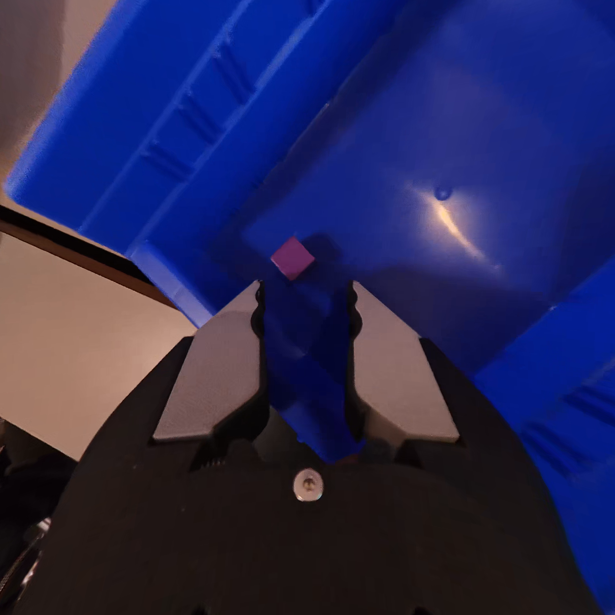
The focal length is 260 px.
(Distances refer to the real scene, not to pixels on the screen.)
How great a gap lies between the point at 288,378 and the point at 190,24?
0.474ft

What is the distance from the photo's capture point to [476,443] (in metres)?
0.061

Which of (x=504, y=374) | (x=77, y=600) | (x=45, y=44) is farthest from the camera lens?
(x=45, y=44)

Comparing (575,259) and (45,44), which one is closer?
(575,259)

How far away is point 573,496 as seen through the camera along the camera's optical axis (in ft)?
0.278

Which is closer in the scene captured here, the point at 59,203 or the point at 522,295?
the point at 59,203

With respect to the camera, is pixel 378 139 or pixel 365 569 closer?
pixel 365 569

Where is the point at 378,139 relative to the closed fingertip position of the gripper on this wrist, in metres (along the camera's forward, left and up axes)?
(0.006, -0.044, 0.089)

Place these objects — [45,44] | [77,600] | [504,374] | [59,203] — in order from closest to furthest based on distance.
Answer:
[77,600], [59,203], [504,374], [45,44]

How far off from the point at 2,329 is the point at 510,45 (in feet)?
1.382

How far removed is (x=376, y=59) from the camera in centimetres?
15.6

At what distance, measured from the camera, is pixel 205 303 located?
13.4cm

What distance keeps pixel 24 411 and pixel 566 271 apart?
0.418 m

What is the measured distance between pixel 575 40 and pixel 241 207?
0.676 feet

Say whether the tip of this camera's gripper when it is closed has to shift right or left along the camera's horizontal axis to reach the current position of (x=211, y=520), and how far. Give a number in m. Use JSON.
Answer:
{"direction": "left", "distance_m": 0.017}

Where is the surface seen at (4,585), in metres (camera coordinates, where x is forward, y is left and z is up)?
(0.271, 0.318, -0.292)

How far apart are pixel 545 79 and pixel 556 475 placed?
196 mm

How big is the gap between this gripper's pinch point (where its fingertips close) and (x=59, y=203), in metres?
0.111

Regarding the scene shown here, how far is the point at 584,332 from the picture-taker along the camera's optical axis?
0.403 feet

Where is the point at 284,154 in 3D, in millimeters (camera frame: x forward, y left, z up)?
(167, 15, 99)

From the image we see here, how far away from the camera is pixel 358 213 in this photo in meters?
0.164

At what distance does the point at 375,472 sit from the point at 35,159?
0.133m

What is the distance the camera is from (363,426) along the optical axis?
0.236ft

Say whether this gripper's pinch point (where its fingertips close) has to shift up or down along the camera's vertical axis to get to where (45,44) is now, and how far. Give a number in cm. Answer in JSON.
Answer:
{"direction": "up", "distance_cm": 18.8}

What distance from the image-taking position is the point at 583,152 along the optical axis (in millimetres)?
141

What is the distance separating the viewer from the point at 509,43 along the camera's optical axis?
14.4cm

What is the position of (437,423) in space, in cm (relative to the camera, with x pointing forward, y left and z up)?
(6.5, -3.3, -2.9)
